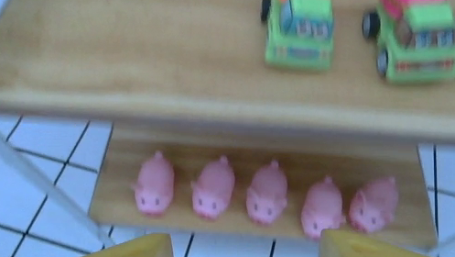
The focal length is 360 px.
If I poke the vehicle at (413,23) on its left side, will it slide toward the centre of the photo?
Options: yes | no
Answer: no
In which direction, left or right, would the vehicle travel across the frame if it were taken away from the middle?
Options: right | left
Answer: right
